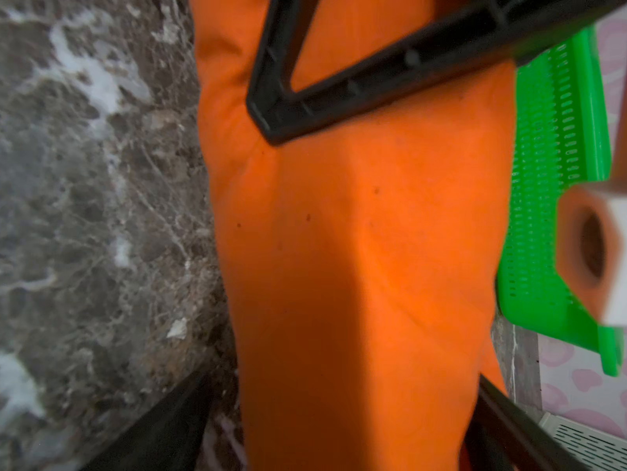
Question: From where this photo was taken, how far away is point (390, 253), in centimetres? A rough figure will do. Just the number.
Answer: 6

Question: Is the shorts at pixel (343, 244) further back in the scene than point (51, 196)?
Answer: no

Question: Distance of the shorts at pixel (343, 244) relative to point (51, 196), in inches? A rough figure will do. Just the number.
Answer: 4

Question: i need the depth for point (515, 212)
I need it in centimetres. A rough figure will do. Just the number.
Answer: 28

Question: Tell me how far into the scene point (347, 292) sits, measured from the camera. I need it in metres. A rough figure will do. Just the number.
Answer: 0.06

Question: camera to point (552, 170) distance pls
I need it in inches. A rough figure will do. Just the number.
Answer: 10

